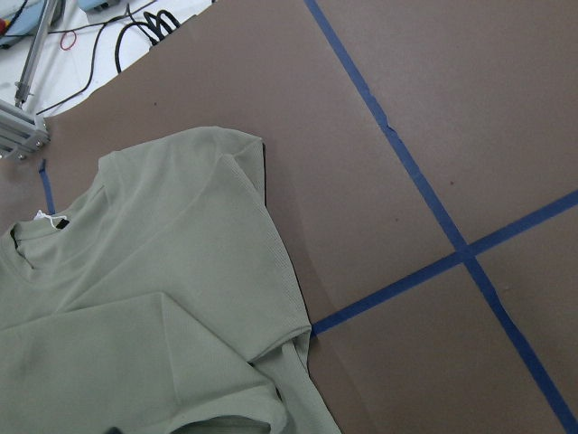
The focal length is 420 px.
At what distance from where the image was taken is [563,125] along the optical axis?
0.32 meters

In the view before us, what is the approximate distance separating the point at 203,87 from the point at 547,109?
0.33 metres

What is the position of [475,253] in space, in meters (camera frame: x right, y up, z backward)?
(0.143, -0.029, -0.323)

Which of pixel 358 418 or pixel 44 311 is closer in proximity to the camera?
pixel 358 418

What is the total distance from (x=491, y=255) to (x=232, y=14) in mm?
368

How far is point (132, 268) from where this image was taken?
435 mm

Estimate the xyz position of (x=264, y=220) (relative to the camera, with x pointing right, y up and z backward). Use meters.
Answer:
(-0.024, -0.004, -0.391)

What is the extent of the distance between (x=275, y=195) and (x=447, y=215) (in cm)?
15.4

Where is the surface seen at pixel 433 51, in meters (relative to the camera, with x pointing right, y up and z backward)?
(0.128, 0.146, -0.373)

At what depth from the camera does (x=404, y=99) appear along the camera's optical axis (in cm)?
37.3

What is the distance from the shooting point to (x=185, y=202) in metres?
0.43

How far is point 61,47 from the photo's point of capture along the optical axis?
0.72 m

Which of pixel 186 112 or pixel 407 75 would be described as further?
pixel 186 112

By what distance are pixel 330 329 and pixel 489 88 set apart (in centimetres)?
24.1

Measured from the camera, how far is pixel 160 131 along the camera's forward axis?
1.532 feet

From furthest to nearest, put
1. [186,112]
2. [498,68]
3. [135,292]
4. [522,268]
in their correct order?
[186,112] → [135,292] → [498,68] → [522,268]

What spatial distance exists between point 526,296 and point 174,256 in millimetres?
311

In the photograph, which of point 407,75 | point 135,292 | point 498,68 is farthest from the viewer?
point 135,292

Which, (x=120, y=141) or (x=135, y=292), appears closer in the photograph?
(x=135, y=292)

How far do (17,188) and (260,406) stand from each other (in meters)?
0.42

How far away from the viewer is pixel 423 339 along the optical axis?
12.69 inches

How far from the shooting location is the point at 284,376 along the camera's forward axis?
353 millimetres

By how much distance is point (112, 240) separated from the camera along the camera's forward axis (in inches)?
17.81
